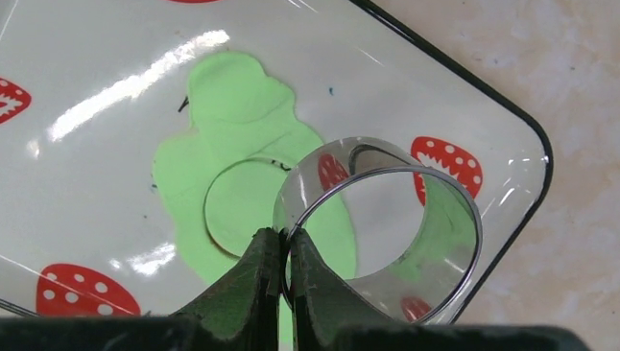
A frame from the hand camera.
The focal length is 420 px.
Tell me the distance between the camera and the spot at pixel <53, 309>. ~10.1 inches
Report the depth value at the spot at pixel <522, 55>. ~10.6 inches
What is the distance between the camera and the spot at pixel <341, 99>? ~10.1 inches
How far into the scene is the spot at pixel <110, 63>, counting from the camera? ~9.2 inches
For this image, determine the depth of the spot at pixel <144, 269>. ~10.4 inches
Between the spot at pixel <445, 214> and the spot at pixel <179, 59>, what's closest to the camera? the spot at pixel <445, 214>
